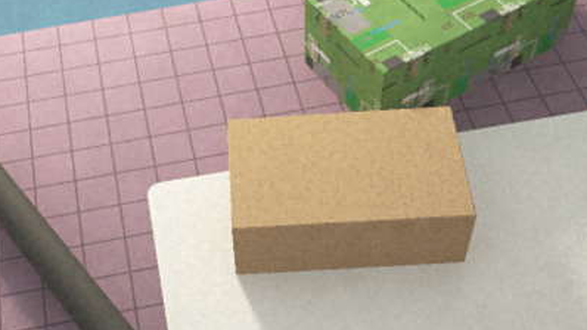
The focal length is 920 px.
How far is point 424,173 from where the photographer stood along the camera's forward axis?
1.826ft

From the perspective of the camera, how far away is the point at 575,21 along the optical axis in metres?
0.716

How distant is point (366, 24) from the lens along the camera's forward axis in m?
0.623

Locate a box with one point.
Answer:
(440, 18)

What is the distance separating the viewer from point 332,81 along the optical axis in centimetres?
66.3

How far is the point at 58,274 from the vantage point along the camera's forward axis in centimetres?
53.8

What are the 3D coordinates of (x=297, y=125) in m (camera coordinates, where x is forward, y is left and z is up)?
(0.582, -0.002, 0.024)

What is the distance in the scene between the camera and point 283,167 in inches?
22.05

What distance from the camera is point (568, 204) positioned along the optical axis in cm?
60.3

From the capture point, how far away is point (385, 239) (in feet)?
1.799
